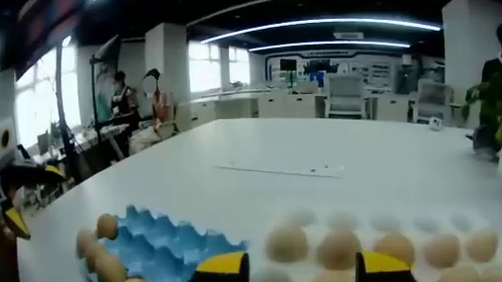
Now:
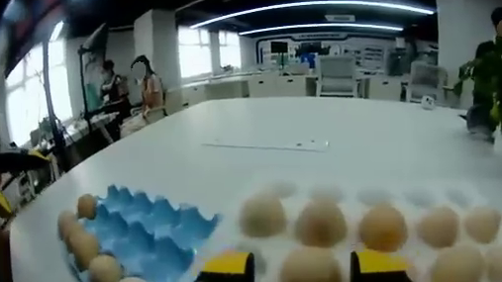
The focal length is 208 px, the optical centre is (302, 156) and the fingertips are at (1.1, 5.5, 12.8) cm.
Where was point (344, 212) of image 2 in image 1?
[359, 238]
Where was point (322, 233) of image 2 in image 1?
[340, 258]
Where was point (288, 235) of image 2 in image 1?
[311, 261]
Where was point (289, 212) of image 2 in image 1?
[310, 239]
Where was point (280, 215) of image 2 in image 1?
[303, 242]
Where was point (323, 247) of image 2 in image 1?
[342, 270]
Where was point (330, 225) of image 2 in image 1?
[347, 250]
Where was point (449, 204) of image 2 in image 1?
[452, 230]
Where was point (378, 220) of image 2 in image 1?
[389, 245]
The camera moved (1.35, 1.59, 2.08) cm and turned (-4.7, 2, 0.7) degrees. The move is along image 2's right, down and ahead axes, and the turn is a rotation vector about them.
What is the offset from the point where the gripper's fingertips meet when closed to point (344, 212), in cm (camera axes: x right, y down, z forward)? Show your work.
In image 1: (359, 238)
Lens distortion: small
Without the rotation = (359, 238) rotated by (4.7, -2, -0.7) degrees = (351, 218)
Disparity in x = 351 - 344 = 7 px, too small to triangulate
Depth by eye: about 18.3 cm
Right of the camera: about 3.8 cm
Down from the camera: about 5.1 cm
From the fingertips = (right, down, depth) - fingertips = (3.8, 5.1, 18.3) - (1.1, 5.5, 12.8) = (2.7, -0.4, 5.5) cm
If I closed now, would that point be between the fingertips? no
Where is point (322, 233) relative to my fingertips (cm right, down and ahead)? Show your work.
In image 1: (340, 258)
Lens distortion: too large to triangulate
Depth by eye: about 15.2 cm
Right of the camera: about 1.5 cm
Down from the camera: about 5.9 cm
From the fingertips = (right, down, depth) - fingertips = (1.5, 5.9, 15.2) - (1.1, 5.5, 12.8) = (0.4, 0.4, 2.4) cm
If I closed now, would that point be between the fingertips? no
